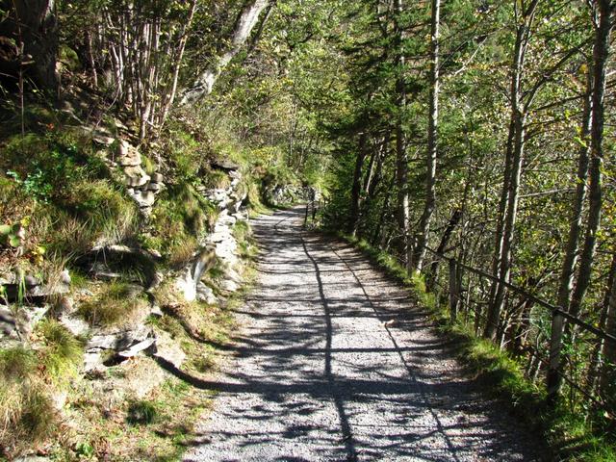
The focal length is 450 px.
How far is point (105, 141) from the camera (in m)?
6.371
